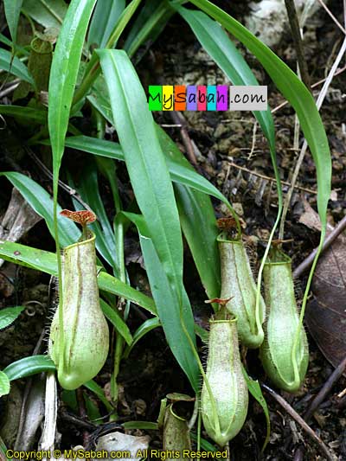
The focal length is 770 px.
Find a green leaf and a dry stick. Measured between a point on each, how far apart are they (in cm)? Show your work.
Green leaf: pixel (144, 160), depth ≈ 52.1 cm
Dry stick: pixel (268, 177), depth ≈ 72.4 cm
Difference in the image plane ≈ 10.9 cm
Depth difference = 72.4 − 52.1 = 20.3 cm
Straight-line distance = √(difference in the image plane² + depth difference²) = √(10.9² + 20.3²) = 23.0 cm
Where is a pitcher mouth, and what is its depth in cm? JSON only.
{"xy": [82, 242], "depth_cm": 52.8}
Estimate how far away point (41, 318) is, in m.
0.624
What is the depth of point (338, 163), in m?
0.755
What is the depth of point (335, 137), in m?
0.773
